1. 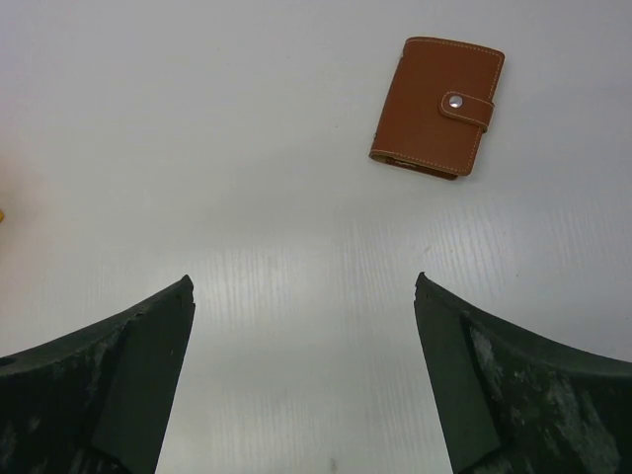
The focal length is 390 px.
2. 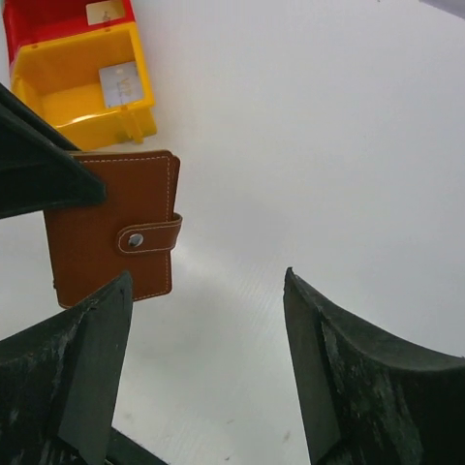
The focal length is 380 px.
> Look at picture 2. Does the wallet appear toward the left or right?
Left
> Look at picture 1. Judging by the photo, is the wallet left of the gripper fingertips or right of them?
Right
